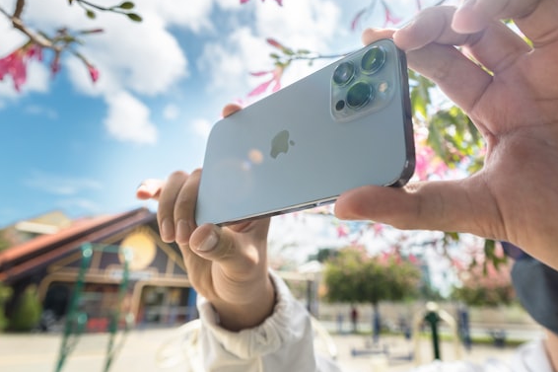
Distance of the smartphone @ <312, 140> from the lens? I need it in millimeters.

Approximately 258 millimeters.

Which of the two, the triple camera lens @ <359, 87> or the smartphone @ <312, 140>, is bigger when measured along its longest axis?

Looks like the smartphone.

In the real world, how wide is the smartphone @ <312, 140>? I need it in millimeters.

I'd say 68 millimeters.

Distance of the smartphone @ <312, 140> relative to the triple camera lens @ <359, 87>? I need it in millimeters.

Straight line: 41 millimeters.

